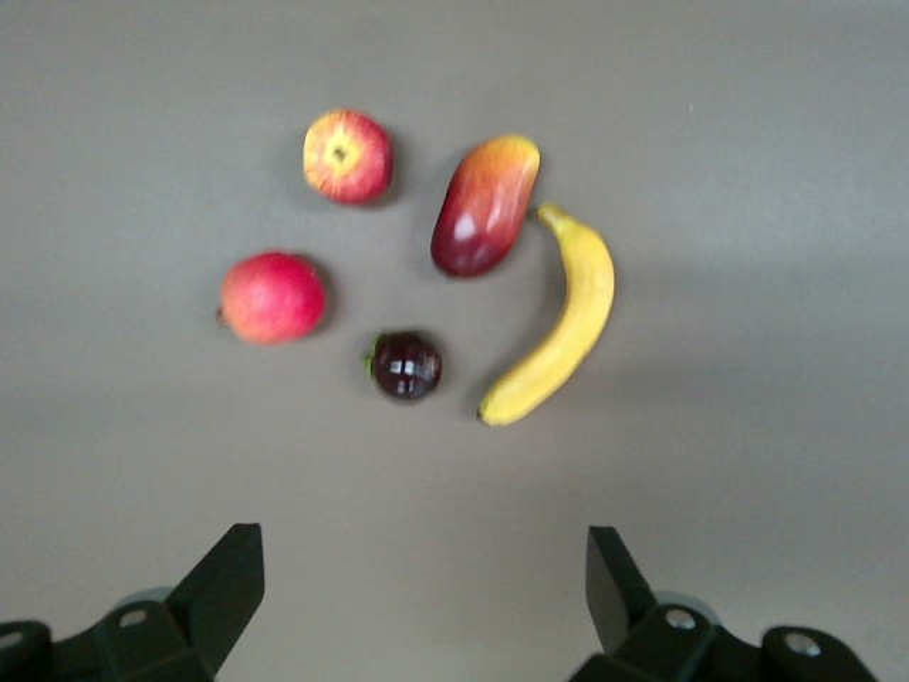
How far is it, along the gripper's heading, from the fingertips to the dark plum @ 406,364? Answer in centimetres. 28.0
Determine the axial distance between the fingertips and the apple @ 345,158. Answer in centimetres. 25.6
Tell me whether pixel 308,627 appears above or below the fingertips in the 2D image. Below.
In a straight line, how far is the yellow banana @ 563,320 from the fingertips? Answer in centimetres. 31.6
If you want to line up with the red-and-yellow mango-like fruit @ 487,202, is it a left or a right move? right
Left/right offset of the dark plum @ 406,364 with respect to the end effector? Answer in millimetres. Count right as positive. -32
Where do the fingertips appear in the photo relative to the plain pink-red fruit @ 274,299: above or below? Below.
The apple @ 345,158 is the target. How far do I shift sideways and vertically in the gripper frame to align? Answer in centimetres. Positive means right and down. [-7.3, -17.9]
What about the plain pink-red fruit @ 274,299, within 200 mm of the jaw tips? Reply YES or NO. NO.
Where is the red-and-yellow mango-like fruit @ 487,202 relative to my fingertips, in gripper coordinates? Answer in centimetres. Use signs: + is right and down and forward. [3.2, -14.9, 26.5]
